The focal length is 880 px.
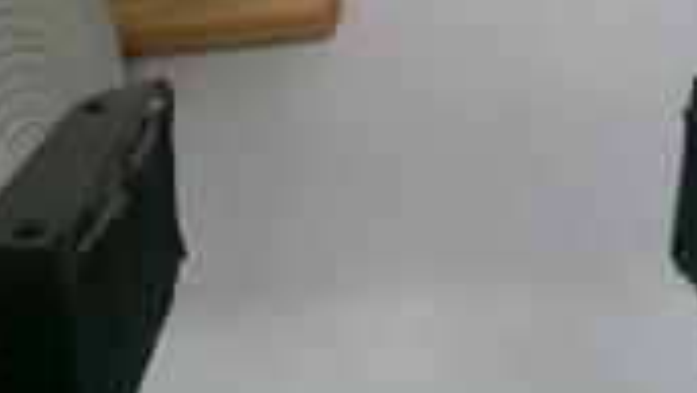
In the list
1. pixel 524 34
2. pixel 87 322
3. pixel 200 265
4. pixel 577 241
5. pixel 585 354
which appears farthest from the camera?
pixel 524 34

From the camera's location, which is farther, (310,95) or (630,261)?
(310,95)

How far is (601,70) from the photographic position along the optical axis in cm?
25.0

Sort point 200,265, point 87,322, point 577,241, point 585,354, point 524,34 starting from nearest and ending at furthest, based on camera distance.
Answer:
point 87,322 → point 585,354 → point 577,241 → point 200,265 → point 524,34

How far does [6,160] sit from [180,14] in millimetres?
115

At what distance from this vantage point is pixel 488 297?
0.682 feet

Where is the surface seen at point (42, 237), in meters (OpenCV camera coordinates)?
(-0.024, 0.003, 0.071)

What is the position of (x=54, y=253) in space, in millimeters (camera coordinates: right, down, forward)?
(-23, 4, 70)

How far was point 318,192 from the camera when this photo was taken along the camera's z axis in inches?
9.65

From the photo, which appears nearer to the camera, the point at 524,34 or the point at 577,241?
the point at 577,241

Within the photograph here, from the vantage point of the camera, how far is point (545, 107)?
0.806 feet

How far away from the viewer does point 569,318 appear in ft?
0.655

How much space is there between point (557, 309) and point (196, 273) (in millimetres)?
93

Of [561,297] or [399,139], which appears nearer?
[561,297]

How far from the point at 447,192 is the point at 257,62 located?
9.4 centimetres

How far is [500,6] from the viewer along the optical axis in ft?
0.926

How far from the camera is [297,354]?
0.211m

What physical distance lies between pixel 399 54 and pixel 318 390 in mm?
118

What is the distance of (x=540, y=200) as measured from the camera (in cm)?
22.4

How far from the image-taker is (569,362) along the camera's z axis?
192 millimetres

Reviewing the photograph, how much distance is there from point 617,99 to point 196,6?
15.1 cm

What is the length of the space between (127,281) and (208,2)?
24.0 centimetres

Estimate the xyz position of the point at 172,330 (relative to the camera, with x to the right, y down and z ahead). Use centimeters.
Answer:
(-4.4, 3.3, 22.5)
